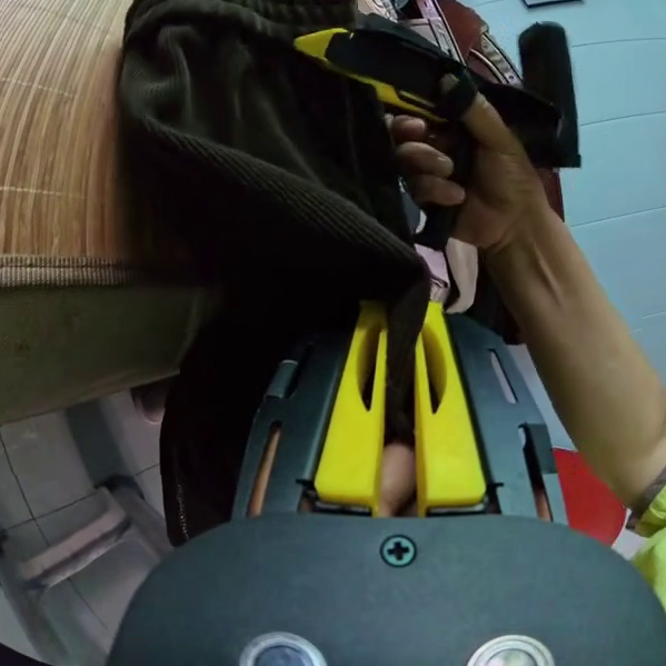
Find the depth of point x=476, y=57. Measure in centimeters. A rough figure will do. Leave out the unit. 140
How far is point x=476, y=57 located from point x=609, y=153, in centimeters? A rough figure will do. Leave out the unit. 108
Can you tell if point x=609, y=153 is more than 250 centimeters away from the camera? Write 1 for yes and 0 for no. 0
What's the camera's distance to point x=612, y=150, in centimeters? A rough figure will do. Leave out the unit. 115
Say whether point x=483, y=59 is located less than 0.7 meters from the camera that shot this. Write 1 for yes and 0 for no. 0
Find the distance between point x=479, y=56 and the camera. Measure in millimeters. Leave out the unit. 1383
